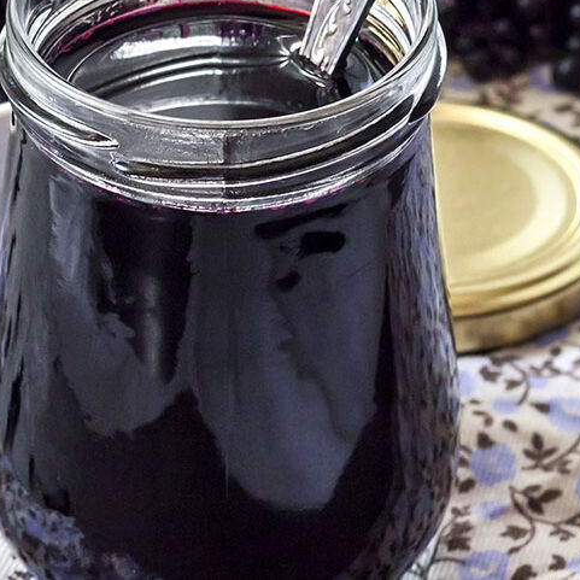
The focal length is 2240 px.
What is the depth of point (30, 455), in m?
0.29
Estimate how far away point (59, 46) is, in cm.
28.4
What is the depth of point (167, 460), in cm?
27.7
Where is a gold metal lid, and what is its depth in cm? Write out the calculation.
Position in the image: (521, 223)
Endpoints: (494, 110), (543, 329)
Apparent size = sqrt((543 - 494)^2 + (329 - 110)^2) = 224 px
Real size: about 3.7 cm
Depth = focal length * real size / apparent size = 2240 * 3.7 / 224 = 37.0 cm
